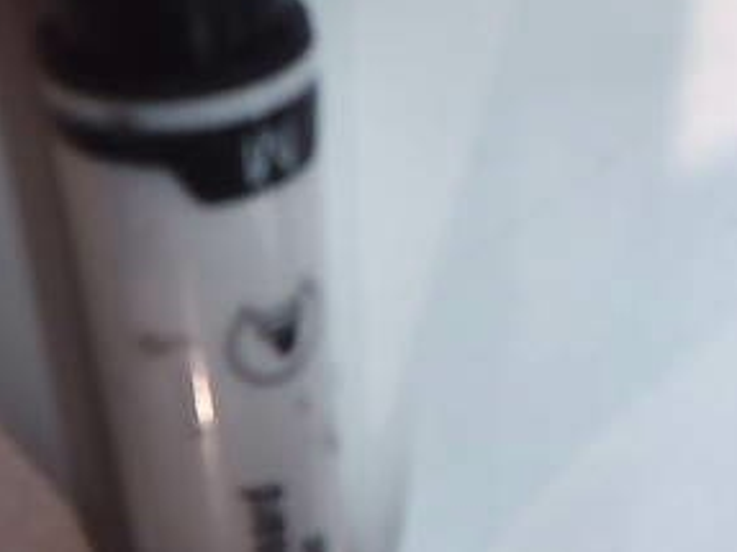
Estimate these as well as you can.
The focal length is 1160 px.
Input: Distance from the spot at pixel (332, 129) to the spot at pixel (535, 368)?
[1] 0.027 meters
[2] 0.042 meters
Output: 1
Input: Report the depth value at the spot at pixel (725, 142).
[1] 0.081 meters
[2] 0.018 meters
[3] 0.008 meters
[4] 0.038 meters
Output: 1
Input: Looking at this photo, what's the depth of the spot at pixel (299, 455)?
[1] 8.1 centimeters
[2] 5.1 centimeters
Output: 1
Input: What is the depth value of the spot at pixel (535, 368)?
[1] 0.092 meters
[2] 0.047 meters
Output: 1
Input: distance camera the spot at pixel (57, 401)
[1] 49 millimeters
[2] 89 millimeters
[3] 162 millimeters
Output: 2
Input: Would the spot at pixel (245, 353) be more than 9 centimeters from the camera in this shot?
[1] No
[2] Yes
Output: 1
